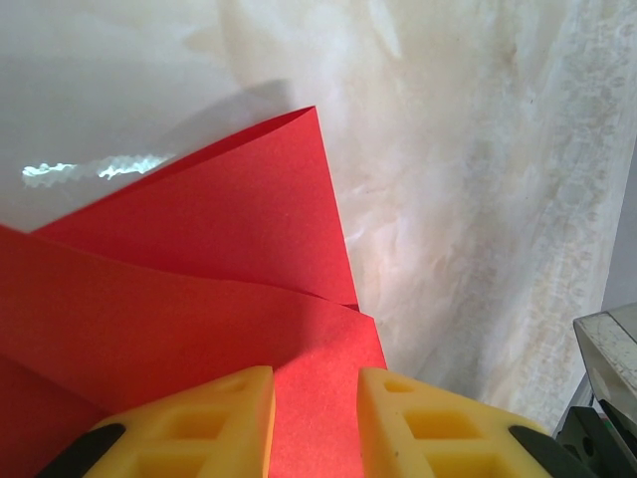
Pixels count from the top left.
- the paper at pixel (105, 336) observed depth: 6 cm.
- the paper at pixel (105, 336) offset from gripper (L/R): Left by 3 cm.
